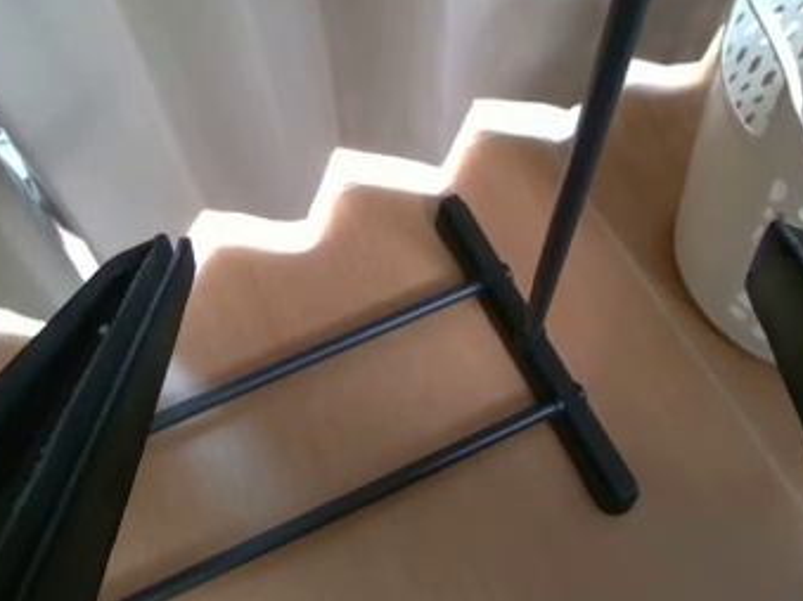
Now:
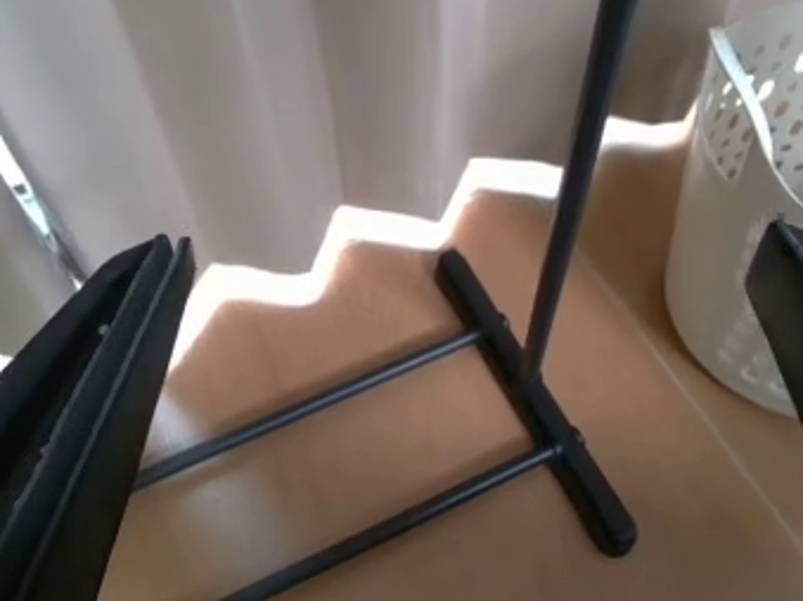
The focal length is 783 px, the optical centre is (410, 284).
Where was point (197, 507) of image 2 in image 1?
[194, 459]
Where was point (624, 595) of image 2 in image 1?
[624, 554]
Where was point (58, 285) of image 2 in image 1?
[40, 232]
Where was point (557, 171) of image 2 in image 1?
[568, 116]
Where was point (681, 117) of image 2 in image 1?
[698, 57]
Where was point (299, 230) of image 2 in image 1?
[294, 176]
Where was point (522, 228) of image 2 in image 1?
[527, 173]
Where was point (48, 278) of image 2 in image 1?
[29, 224]
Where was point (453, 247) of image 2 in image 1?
[455, 192]
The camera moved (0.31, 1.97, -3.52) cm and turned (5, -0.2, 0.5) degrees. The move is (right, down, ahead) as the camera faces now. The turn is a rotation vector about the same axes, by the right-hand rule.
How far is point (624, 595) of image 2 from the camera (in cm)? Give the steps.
Same point in image 1: (624, 554)
Lens distortion: small
Without the rotation = (624, 554) rotated by (-5, 0.2, -0.5) degrees = (637, 631)
Parallax in y = 631 − 595 = 36 px
Pixels from centre = 631 − 284 = 347 px
Depth = (focal length × move down − pixels from centre × move ahead) ÷ parallax = (783 × 1.97 − 347 × (-3.52)) ÷ 36 = (1542.51 − (-1221.44)) ÷ 36 = 2763.95 ÷ 36 = 76.8 cm
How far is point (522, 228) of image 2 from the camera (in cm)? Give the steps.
Same point in image 1: (527, 173)
Lens distortion: small
Without the rotation = (527, 173) rotated by (-5, 0.2, -0.5) degrees = (528, 241)
Parallax in y = 241 − 228 = 13 px
Pixels from centre = 241 − 284 = -43 px
Depth = (focal length × move down − pixels from centre × move ahead) ÷ parallax = (783 × 1.97 − (-43) × (-3.52)) ÷ 13 = (1542.51 − 151.36) ÷ 13 = 1391.15 ÷ 13 = 107.0 cm
